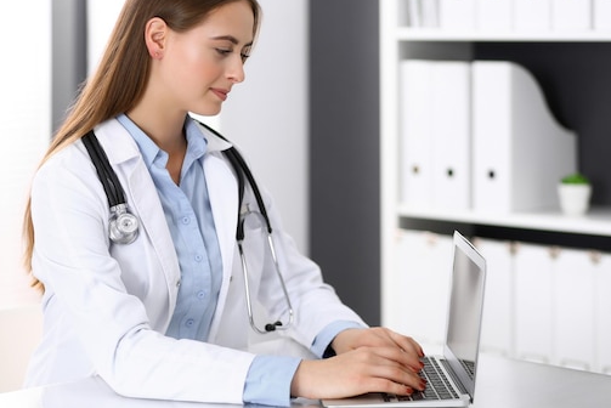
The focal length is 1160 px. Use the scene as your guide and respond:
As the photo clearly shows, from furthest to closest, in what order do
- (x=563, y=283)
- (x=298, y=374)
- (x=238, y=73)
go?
(x=563, y=283), (x=238, y=73), (x=298, y=374)

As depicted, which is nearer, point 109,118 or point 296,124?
point 109,118

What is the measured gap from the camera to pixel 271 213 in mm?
2111

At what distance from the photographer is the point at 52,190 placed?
5.83ft

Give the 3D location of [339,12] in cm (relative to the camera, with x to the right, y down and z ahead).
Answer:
(10, -55, 335)

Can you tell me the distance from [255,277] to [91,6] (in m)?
1.51

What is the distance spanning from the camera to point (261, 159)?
325 cm

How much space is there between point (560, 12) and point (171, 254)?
133 cm

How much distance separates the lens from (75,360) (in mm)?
1852

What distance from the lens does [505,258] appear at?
2875 mm

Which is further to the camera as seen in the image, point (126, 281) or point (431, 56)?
point (431, 56)

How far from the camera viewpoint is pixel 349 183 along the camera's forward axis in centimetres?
340

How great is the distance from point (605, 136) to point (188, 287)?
1.50m

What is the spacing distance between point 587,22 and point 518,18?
0.59 ft

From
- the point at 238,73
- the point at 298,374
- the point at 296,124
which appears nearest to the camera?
the point at 298,374

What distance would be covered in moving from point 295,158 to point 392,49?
0.53m

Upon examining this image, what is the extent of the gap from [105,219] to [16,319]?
519 millimetres

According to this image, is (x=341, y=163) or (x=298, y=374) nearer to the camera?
(x=298, y=374)

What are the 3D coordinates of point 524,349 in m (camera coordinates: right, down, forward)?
(0.54, 0.36, 2.87)

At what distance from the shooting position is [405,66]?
3016 millimetres

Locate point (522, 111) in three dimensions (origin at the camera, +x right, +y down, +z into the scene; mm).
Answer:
(542, -232, 2899)

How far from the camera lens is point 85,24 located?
3304 millimetres

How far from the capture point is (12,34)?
3139 millimetres
